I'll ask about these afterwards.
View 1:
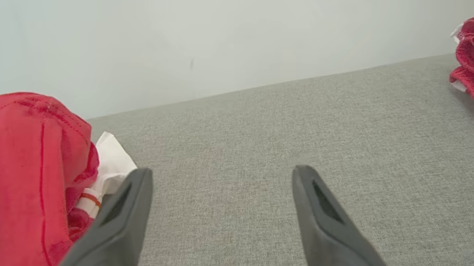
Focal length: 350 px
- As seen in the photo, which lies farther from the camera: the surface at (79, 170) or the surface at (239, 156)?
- the surface at (239, 156)
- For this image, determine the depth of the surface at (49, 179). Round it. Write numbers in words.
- twenty centimetres
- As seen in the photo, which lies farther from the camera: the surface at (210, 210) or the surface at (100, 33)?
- the surface at (100, 33)
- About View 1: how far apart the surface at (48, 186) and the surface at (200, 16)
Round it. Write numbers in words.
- forty-four centimetres
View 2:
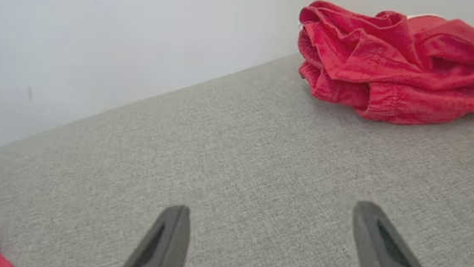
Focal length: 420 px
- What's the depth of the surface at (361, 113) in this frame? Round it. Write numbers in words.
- twenty-eight centimetres
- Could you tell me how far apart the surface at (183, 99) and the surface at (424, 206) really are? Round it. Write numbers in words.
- twenty-seven centimetres
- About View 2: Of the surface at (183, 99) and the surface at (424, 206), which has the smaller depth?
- the surface at (424, 206)
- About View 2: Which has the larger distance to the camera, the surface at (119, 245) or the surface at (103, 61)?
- the surface at (103, 61)
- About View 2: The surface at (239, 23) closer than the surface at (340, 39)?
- nope
